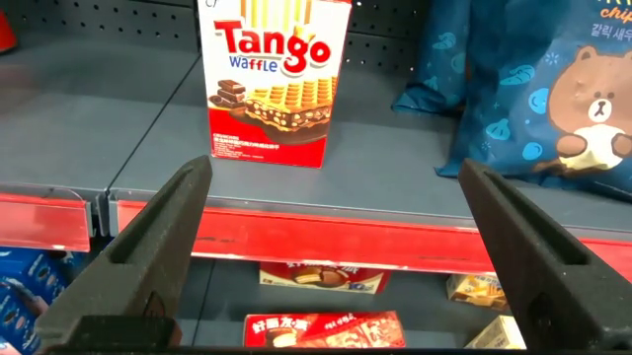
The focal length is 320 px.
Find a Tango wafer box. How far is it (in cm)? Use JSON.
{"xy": [275, 80], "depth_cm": 23.2}
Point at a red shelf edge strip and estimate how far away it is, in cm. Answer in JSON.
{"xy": [295, 242], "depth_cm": 25.6}
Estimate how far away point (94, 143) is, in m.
0.28
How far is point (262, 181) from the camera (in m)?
0.27
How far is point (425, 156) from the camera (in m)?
0.32
